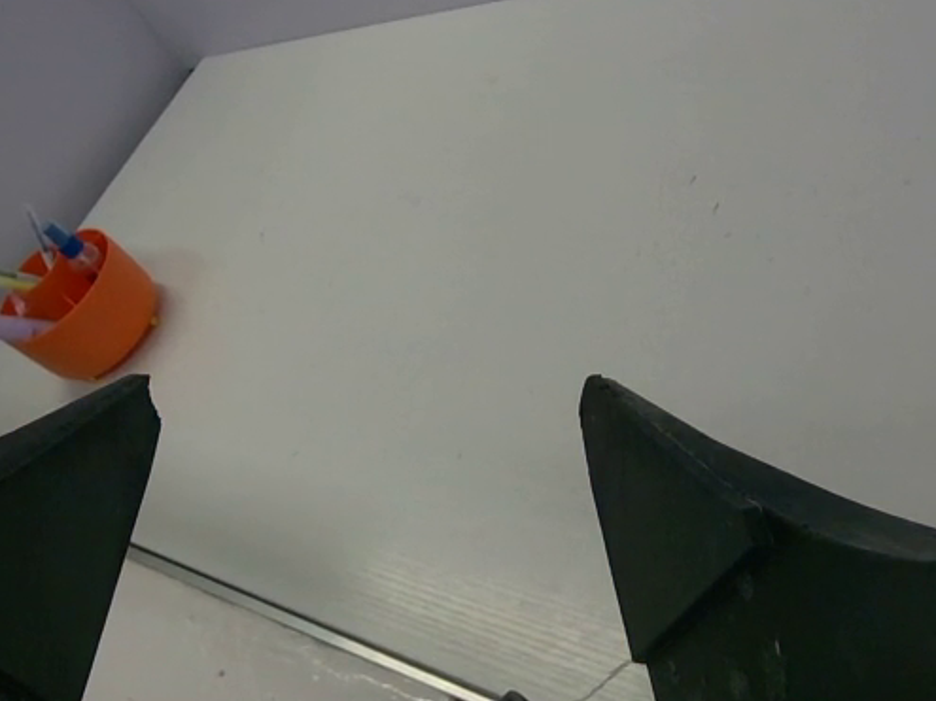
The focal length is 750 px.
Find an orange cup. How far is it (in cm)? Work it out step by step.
Position in the image: (103, 318)
Opposite edges: (29, 356), (129, 256)
Apparent span = √((129 - 29)² + (356 - 256)²) = 141 px
Physical span ≈ 13.9 cm
Depth = focal length × physical span / apparent span = 750 × 13.9 / 141 = 73.9 cm
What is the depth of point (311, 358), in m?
0.663
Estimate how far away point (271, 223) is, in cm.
81.6
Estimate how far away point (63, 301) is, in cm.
74.3
